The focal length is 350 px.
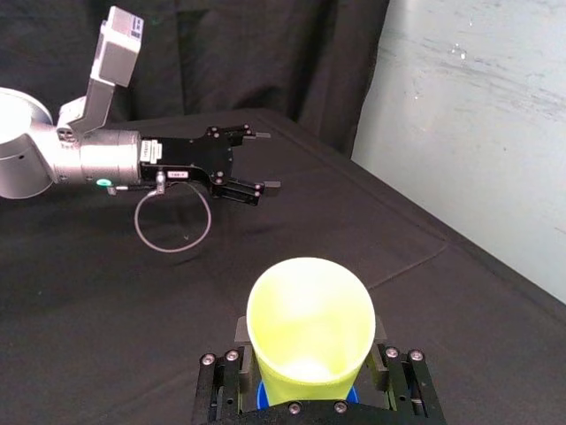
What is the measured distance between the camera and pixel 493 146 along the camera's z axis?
27.45 inches

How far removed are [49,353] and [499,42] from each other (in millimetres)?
829

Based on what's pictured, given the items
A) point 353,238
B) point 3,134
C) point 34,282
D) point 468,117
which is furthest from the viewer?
point 468,117

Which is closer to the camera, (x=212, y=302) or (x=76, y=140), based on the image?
(x=76, y=140)

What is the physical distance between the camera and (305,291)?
0.178 m

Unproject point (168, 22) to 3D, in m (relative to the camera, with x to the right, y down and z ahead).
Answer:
(-0.240, -0.399, 0.704)

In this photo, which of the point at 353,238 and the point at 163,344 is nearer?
the point at 163,344

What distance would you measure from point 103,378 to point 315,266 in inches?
9.58

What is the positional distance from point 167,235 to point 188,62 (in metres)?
0.481

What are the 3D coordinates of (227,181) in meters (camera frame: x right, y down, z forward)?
(-0.062, -0.038, 0.370)

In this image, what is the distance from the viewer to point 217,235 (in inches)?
18.25

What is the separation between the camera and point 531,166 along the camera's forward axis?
647 millimetres

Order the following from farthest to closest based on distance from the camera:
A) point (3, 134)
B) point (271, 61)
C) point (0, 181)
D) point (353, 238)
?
point (271, 61) > point (353, 238) > point (0, 181) > point (3, 134)

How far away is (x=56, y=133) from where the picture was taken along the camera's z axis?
0.326m

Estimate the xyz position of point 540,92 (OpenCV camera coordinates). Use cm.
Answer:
(44.6, -22.0, 60.5)

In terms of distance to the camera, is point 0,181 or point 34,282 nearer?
point 0,181

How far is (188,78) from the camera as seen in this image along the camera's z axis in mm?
780

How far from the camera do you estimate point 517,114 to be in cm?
64.6

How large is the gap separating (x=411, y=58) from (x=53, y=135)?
768mm

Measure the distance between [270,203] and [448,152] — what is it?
1.593 feet

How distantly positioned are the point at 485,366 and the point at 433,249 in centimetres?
17.3

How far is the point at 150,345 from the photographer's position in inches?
12.91

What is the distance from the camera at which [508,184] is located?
691mm
